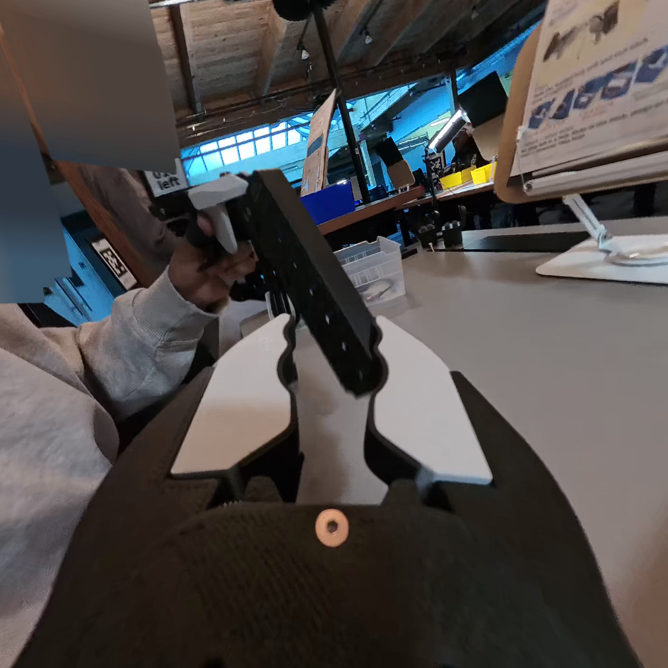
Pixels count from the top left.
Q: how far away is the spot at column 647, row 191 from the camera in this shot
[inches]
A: Approximately 59.6 inches
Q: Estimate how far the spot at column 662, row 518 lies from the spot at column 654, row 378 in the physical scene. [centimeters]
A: Approximately 12.8 centimeters
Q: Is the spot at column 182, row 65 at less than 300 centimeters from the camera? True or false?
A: False
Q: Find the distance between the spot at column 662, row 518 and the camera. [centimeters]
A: Approximately 15.4 centimeters
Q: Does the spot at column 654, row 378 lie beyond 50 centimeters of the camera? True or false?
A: False
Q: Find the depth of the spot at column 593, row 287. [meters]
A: Approximately 0.373 meters
